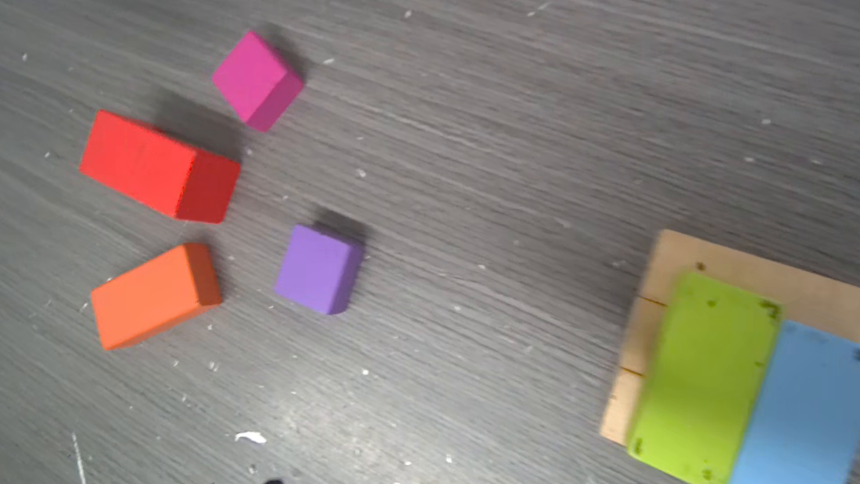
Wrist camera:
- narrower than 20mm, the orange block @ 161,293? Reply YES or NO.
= NO
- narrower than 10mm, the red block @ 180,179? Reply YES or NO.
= NO
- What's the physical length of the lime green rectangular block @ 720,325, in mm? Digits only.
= 59
